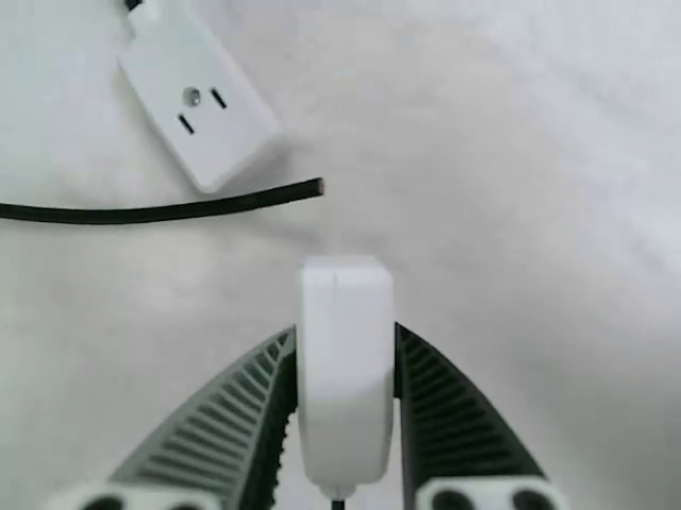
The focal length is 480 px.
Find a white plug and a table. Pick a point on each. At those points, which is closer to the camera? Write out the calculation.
White plug: pixel (343, 308), depth ≈ 11.0 cm
Table: pixel (554, 160), depth ≈ 13.8 cm
Comparison: 11.0 < 13.8
Closer: white plug
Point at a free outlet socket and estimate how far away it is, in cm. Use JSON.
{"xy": [197, 105], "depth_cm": 13.8}
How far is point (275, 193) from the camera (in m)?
0.143
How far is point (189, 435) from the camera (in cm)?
9.2
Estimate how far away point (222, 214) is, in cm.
14.6
